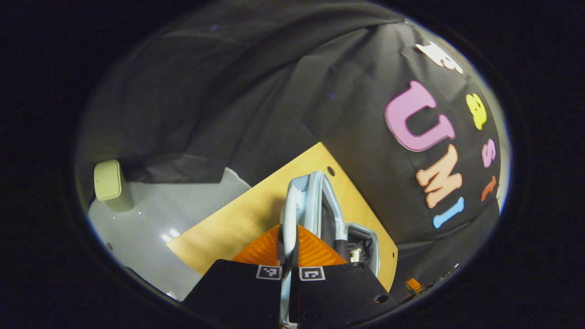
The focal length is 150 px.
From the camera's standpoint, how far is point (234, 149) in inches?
35.06

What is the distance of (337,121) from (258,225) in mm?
594

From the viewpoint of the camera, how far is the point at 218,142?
721mm

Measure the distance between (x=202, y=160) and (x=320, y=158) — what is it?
0.660 m

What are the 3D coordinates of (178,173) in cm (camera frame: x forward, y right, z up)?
(69.4, -69.4, -4.2)

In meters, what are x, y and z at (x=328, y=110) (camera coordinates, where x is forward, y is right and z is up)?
(0.623, 0.169, 0.306)

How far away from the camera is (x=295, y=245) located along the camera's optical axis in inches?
3.98

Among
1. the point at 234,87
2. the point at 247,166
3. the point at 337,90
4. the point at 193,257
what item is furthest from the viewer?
the point at 247,166

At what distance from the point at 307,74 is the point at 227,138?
559 mm

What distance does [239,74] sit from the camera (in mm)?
405

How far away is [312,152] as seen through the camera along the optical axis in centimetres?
62.2

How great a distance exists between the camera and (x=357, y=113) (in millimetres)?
566

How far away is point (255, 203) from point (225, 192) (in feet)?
2.630

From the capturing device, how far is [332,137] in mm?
685

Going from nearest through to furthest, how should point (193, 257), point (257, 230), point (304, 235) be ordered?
point (304, 235) < point (193, 257) < point (257, 230)

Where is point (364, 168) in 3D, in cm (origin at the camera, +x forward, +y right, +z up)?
(67.1, 36.5, -0.6)

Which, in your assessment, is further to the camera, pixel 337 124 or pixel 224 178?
pixel 224 178

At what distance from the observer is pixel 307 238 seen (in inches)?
4.33

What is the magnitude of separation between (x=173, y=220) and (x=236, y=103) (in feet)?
2.730

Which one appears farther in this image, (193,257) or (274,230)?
(193,257)

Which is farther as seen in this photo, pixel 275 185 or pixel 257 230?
pixel 275 185

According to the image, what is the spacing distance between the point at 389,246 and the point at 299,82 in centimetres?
120.1

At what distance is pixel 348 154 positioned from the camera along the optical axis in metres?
0.684
